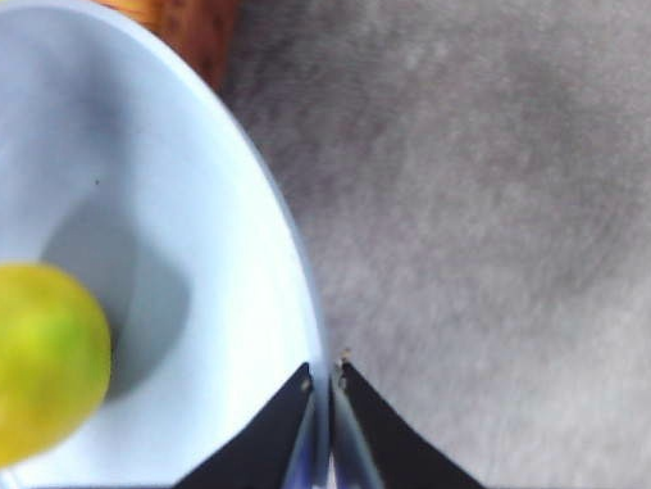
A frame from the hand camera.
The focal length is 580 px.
Looking at this photo, what's the depth of the surface at (68,408)?
(A) 15 in
(B) 7 in
(B)
Find the distance between the surface at (508,398) and the camera.
(A) 9 in
(B) 5 in
(C) 2 in
(D) 1 in
(A)
Depth check: is the surface at (596,481) in front of the surface at (321,126) from the camera's point of view?
(A) Yes
(B) No
(A)
Tell me if the surface at (517,393) is nearer to the camera than 20 in.
(A) Yes
(B) No
(A)
